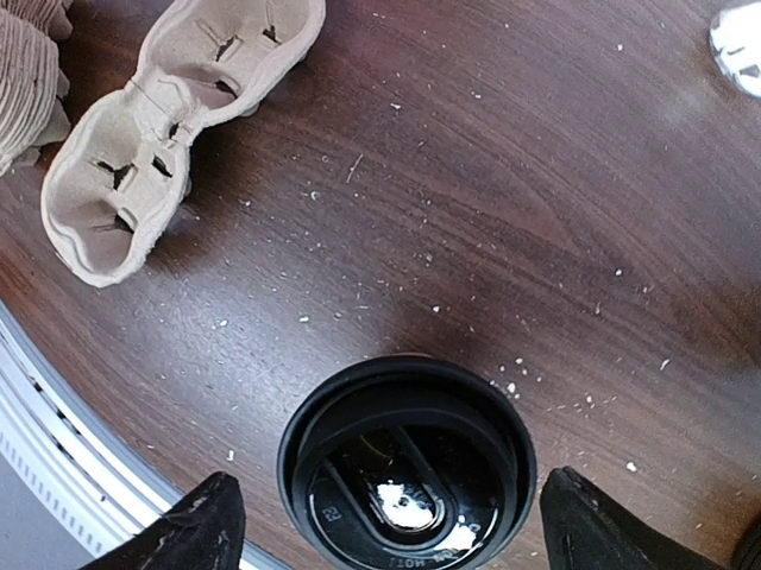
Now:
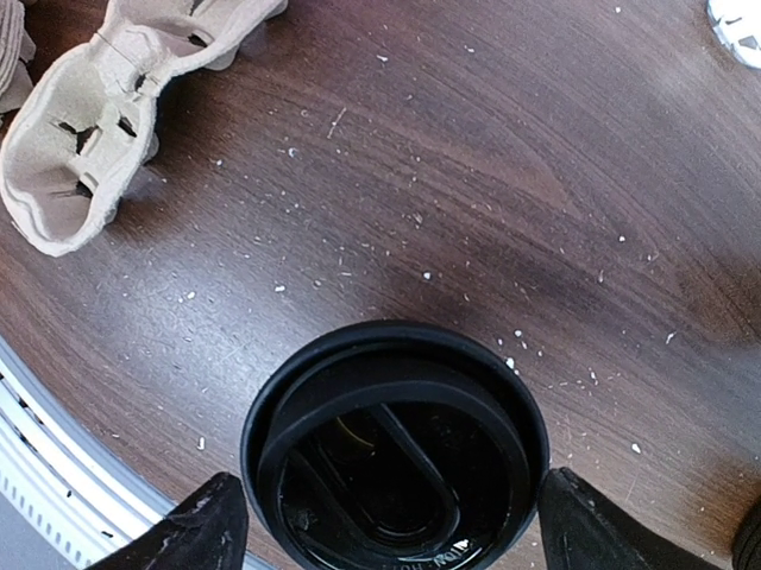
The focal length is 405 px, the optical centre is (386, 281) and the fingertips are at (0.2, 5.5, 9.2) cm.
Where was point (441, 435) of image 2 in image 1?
[445, 453]
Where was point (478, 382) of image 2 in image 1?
[478, 411]
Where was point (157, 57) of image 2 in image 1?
[189, 108]
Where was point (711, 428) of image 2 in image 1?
[707, 448]
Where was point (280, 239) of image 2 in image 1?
[304, 275]
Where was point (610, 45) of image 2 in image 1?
[611, 84]
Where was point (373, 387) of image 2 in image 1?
[392, 412]
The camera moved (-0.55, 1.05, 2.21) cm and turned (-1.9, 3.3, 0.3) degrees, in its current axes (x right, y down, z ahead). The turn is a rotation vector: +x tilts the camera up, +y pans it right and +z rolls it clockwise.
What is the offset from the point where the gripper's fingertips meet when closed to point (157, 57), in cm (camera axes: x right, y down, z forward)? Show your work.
In image 1: (189, 108)
Lens distortion: too large to triangulate
Depth by eye ~ 15.3 cm
Right of the camera ~ -11.1 cm
Down from the camera ~ -10.9 cm
Offset = (right, down, depth) - fingertips = (-11.1, -10.9, 15.3) - (0.2, 5.5, 9.2) = (-11.3, -16.4, 6.1) cm
If I closed now, would that point be between the fingertips? no
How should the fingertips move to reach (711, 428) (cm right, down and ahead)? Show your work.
In image 1: (707, 448)
Lens distortion: noticeable, but triangulation still works here
Corrected for the turn = (707, 448) rotated by (1.9, -3.3, -0.3) degrees = (668, 424)
Disparity in x = 668 - 711 = -43 px
Pixels from centre = 668 - 386 = 282 px
Depth = (focal length * move right - pixels from centre * move ahead) / disparity = (405 * (-0.55) - 282 * 2.21) / (-43) = (-222.75 - 623.22) / (-43) = -845.97 / (-43) = 19.7 cm
Right of the camera ~ 21.8 cm
Down from the camera ~ 9.8 cm
Offset = (right, down, depth) - fingertips = (21.8, 9.8, 19.7) - (0.2, 5.5, 9.2) = (21.6, 4.3, 10.5) cm
If I closed now, would that point be between the fingertips? no
